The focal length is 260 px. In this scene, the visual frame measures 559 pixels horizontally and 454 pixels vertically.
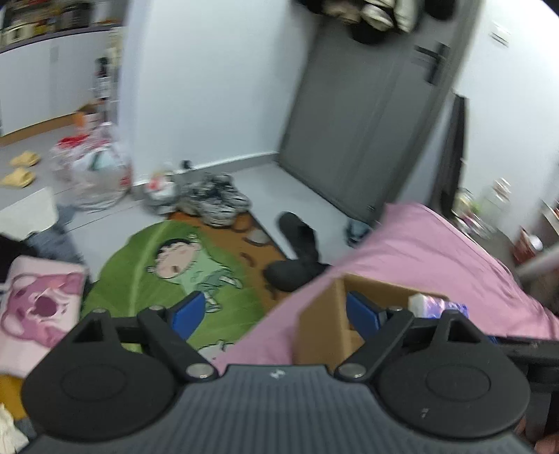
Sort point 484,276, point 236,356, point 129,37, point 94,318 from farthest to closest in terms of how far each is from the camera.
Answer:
point 129,37, point 484,276, point 236,356, point 94,318

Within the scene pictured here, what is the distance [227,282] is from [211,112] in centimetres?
75.4

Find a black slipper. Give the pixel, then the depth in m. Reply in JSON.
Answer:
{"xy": [300, 251], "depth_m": 1.032}

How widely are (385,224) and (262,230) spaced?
0.637 metres

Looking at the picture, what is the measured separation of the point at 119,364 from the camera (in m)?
0.054

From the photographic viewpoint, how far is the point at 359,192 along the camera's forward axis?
133.4 centimetres

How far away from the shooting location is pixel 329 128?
1.320 meters

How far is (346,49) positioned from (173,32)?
2.789ft

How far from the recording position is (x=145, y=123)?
2.859ft

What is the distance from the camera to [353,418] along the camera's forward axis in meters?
0.043

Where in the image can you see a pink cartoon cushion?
[38, 304]

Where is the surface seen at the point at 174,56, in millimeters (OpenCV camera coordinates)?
(-382, -665, 759)

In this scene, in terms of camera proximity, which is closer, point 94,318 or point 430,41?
point 94,318

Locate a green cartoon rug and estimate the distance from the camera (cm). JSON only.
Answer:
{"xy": [168, 272], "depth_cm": 82.1}

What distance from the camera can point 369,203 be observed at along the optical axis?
1.313 m

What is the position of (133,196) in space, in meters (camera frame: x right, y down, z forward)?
(-0.629, -0.162, 1.023)

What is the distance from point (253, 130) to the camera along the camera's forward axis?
1.337m

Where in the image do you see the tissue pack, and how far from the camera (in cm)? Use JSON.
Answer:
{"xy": [433, 304], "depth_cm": 17.7}

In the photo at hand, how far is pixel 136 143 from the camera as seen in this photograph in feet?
2.937

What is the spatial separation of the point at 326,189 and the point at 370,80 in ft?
2.174

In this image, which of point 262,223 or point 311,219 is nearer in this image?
point 262,223
